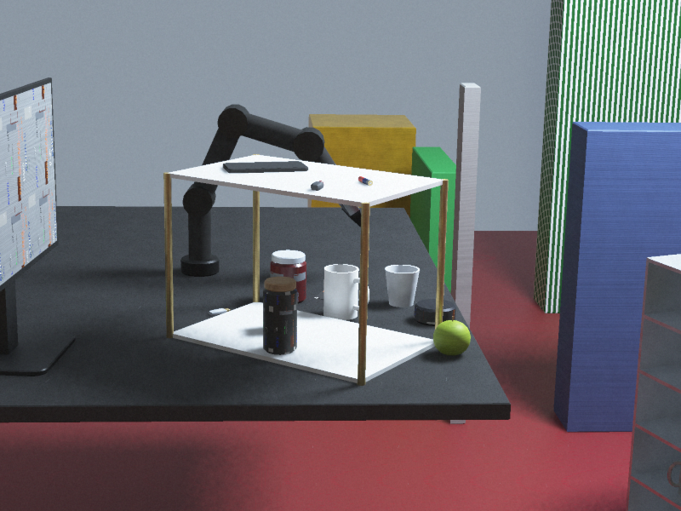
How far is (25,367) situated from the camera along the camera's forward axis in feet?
7.005

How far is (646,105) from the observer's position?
5244 millimetres

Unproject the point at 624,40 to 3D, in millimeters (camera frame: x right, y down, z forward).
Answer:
(1213, -918, 5170)

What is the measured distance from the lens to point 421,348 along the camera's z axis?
228.2 cm

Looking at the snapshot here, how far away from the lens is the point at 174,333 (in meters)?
2.344

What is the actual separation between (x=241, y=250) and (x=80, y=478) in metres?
1.085

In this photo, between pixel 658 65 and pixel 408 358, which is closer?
pixel 408 358

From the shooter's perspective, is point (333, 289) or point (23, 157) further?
point (333, 289)

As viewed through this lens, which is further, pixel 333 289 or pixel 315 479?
pixel 315 479

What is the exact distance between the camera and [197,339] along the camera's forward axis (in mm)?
2311

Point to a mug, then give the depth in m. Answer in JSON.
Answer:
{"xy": [341, 291], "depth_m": 2.462}

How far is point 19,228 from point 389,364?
0.718m

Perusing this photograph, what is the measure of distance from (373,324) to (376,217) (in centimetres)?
101.5

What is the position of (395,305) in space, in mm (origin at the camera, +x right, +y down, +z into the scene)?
(117, 106, 2577)

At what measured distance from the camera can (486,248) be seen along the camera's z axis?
6639 mm

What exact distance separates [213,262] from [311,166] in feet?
1.705

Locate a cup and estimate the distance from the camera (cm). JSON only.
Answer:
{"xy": [402, 284], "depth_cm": 255.5}

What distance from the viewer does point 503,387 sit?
450.6 cm

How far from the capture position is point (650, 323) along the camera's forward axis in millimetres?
3271
